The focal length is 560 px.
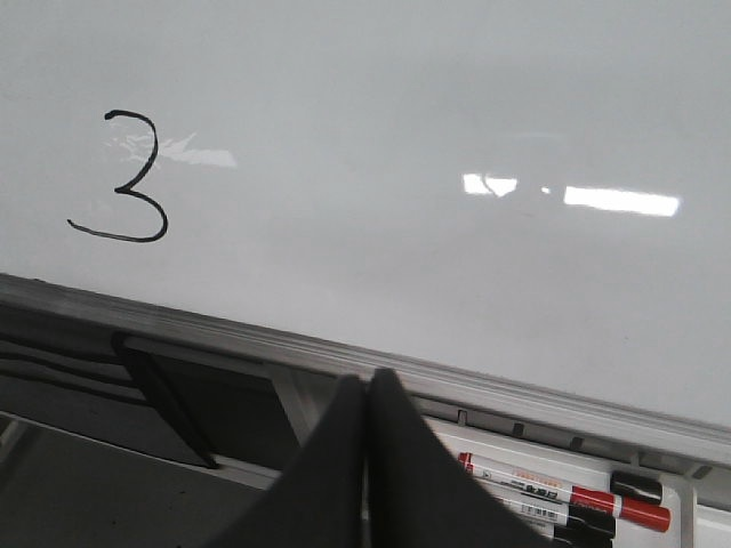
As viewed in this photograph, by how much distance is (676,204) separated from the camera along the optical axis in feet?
0.832

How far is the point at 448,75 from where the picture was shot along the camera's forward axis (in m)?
0.266

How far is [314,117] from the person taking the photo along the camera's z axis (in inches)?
11.38

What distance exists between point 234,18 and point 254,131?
56 millimetres

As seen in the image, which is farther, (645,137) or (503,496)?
(503,496)

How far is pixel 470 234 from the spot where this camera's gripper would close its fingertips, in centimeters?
17.9

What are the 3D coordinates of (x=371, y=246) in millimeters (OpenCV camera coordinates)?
(1, -9, 298)

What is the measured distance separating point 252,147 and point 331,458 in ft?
0.805

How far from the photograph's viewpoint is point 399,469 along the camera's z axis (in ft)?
0.258

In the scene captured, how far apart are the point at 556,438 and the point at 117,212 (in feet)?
1.085

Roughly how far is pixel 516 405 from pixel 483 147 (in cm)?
13.4

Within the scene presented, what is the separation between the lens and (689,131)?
0.245 m

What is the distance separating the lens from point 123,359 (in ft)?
1.608

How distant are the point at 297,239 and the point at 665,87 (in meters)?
0.190

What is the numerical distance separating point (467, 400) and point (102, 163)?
0.817 feet

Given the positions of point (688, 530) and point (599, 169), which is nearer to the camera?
point (599, 169)

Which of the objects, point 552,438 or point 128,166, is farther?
point 552,438

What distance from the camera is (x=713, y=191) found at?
24.8 centimetres

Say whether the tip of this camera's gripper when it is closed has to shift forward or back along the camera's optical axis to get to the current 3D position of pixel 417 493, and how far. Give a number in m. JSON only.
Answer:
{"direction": "back", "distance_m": 0.045}

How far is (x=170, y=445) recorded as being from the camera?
65.9 centimetres

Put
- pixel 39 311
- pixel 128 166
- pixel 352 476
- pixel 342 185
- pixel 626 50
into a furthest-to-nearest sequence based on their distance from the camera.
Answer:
1. pixel 39 311
2. pixel 128 166
3. pixel 342 185
4. pixel 626 50
5. pixel 352 476

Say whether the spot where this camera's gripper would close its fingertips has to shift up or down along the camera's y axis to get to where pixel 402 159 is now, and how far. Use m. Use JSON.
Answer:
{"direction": "up", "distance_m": 0.084}

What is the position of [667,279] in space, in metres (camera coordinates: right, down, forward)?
(0.139, 0.008, 0.263)

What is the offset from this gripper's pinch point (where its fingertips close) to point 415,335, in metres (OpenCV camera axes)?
(0.024, 0.008, 0.188)

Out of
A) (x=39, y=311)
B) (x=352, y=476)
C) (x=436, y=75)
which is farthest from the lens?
(x=39, y=311)

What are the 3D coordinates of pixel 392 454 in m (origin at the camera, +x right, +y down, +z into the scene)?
(0.003, 0.029, 0.083)

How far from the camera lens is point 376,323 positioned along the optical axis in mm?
309
